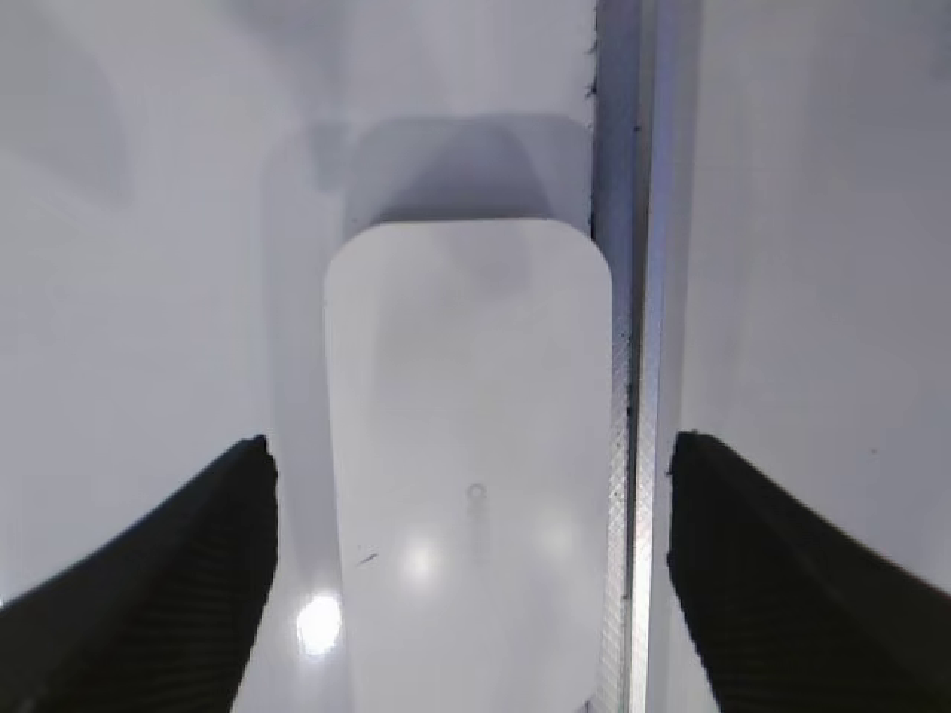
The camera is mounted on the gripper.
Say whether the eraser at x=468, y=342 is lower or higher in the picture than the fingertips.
higher
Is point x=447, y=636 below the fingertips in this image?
yes
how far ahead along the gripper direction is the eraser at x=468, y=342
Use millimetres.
47
